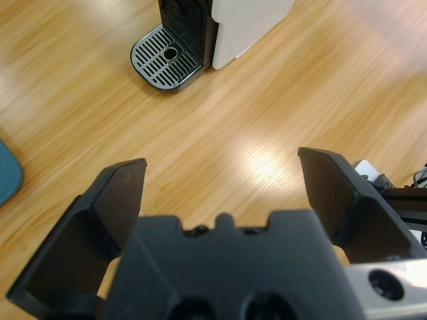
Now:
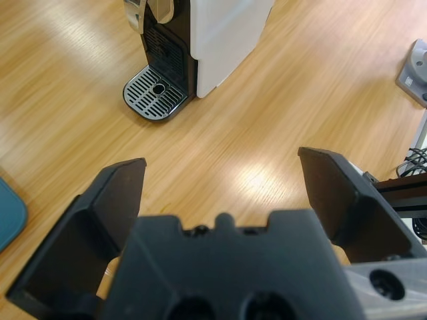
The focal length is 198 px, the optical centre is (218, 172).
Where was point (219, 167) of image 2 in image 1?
[227, 150]
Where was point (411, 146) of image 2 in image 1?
out of view
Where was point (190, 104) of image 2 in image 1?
[204, 75]
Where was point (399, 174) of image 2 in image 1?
[415, 180]
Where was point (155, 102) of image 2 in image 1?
[165, 68]
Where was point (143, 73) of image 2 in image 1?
[154, 32]
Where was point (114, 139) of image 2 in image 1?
[117, 105]
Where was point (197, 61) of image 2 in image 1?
[217, 25]
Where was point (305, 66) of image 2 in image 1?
[338, 46]
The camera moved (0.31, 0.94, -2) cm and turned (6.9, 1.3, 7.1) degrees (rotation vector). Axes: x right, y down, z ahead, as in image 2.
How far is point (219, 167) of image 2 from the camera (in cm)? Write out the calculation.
Same point in image 1: (227, 150)
Lens distortion: small
Without the rotation = (227, 150) rotated by (-6.9, -1.3, -7.1) degrees = (221, 173)
Parallax in y = 173 - 167 = 6 px, too small to triangulate
Depth ≈ 32.7 cm
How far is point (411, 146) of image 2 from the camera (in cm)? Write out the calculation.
Same point in image 1: out of view, so can't triangulate
Depth ≈ 40.1 cm
